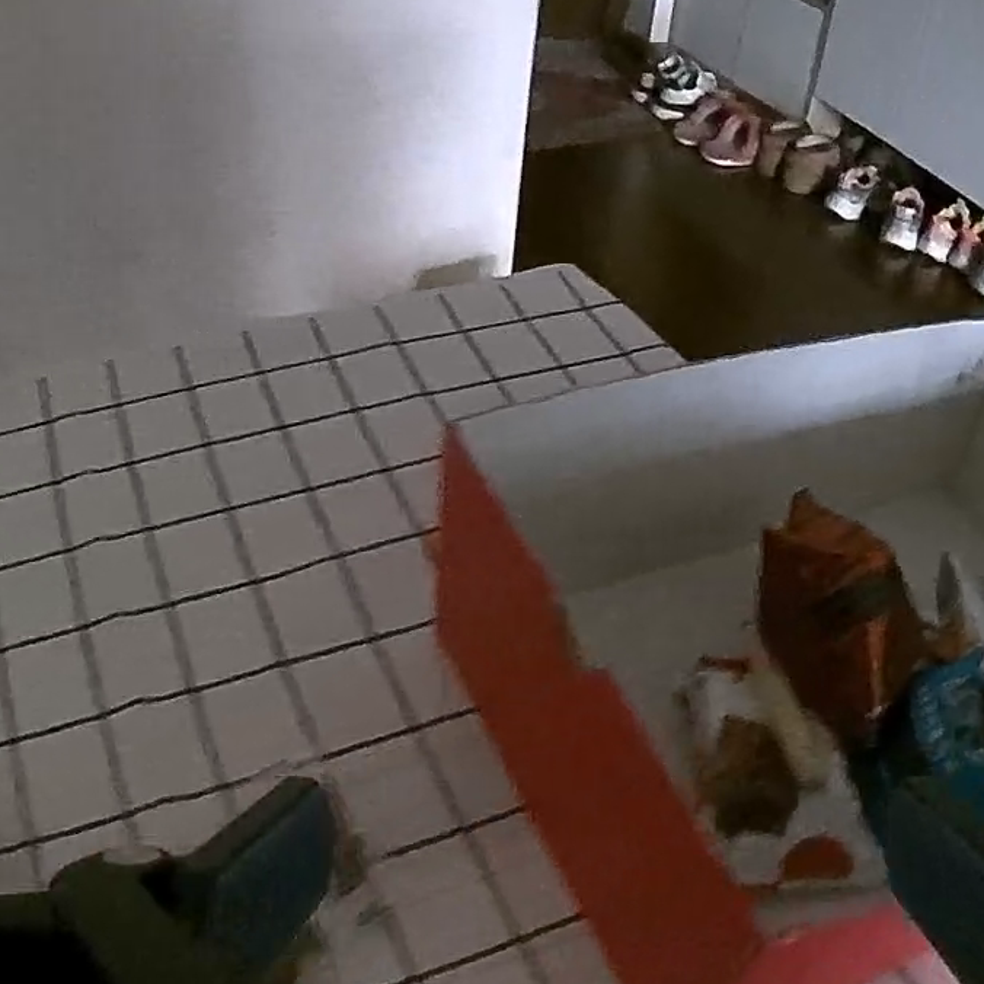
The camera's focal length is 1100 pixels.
- Based on the image, is the orange-brown bag at (836, 607) less than 11 cm across?
- yes
- Keeping the camera still, which direction would the blue pack at (958, 746) have to move to be centred left-to-right in the image? Answer left or right.
- left
- Hey, the place where the blue pack at (958, 746) is: how would the orange-brown bag at (836, 607) have to move to get there, in the camera's left/right, up/down and forward/back? Use cm.
- right by 4.5 cm / down by 5.0 cm / back by 0.8 cm
